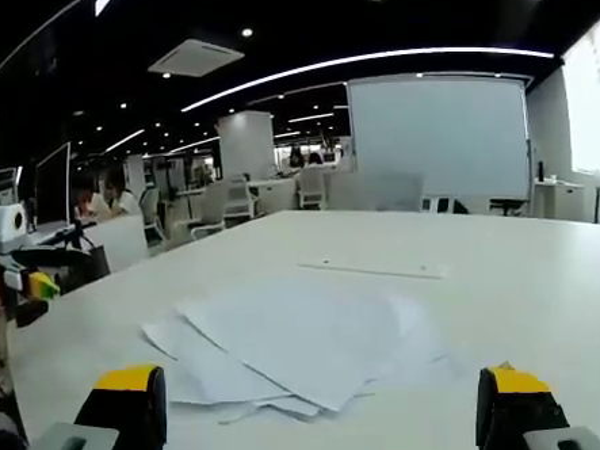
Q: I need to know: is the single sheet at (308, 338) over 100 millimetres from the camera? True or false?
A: true
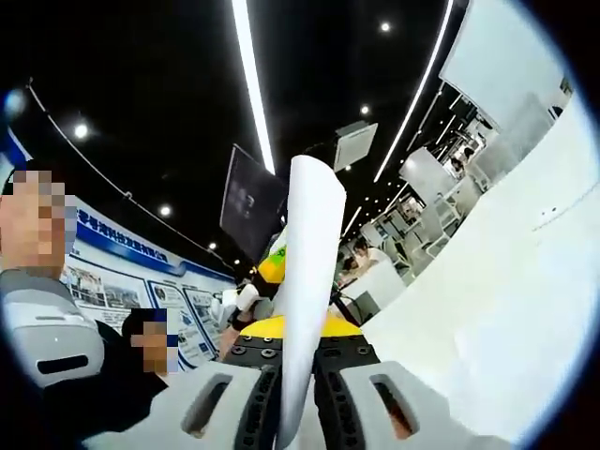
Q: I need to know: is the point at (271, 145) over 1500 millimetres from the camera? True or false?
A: true
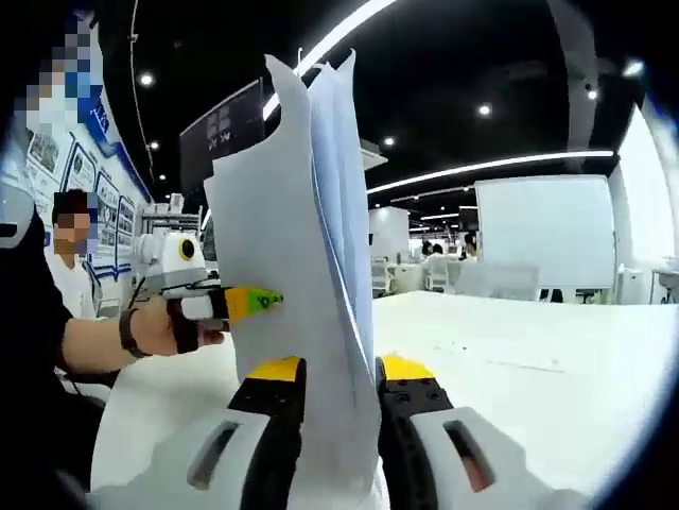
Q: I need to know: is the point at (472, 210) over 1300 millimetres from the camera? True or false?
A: true
